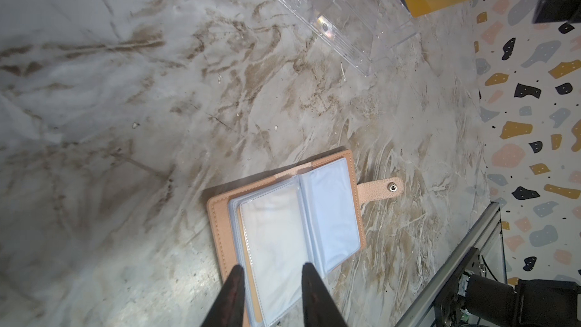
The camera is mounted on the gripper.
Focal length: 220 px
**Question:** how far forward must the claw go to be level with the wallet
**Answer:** The along-axis distance from the fingertips to the wallet works out to 2.9 inches.

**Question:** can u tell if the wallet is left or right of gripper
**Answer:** Aligning the TCP with the wallet requires a shift to the right.

